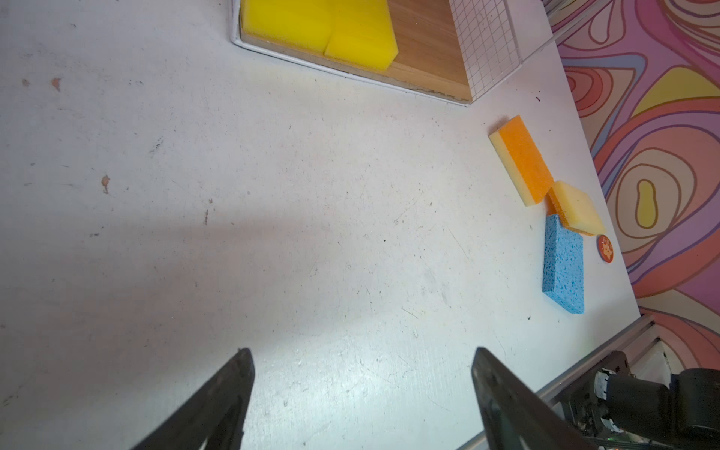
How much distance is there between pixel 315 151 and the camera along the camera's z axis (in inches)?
9.03

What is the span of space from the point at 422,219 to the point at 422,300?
80 mm

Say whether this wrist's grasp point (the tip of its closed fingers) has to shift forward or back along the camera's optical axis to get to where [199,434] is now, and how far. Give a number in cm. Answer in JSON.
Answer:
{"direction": "back", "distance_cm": 2.9}

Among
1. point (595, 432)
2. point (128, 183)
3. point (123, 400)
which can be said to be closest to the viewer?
point (123, 400)

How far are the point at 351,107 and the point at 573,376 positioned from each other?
43.5 cm

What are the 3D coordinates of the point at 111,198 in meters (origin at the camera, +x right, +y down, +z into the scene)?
(-0.155, -0.013, 0.155)

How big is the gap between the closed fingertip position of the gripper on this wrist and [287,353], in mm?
111

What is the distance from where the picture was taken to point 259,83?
0.217 meters

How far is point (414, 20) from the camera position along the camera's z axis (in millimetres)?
323

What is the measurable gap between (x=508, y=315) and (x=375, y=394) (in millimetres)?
197

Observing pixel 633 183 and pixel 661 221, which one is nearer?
pixel 661 221

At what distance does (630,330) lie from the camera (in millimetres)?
461

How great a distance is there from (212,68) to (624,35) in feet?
2.684

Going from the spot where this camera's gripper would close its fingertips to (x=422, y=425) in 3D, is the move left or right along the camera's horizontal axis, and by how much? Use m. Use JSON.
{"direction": "right", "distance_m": 0.053}

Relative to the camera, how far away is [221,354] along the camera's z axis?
16.4 centimetres

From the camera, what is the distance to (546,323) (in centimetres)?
34.1

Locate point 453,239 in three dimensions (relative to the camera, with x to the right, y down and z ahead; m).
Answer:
(0.104, 0.020, 0.290)

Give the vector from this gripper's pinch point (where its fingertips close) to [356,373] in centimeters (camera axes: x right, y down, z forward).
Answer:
(-0.4, 6.4, 11.0)

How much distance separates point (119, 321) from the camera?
0.475 feet

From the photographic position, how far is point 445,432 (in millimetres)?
231

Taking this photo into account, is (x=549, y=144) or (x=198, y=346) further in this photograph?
(x=549, y=144)

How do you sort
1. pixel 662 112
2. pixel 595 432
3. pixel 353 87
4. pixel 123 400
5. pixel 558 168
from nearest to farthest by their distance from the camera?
pixel 123 400 < pixel 353 87 < pixel 595 432 < pixel 558 168 < pixel 662 112

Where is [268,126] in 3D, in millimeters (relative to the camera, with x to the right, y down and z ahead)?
(-80, -75, 213)

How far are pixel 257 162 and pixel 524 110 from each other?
46.4 cm

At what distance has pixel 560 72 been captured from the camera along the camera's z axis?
0.573 m

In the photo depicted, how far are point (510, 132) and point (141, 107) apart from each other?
42.0cm

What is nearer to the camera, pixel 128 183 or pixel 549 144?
pixel 128 183
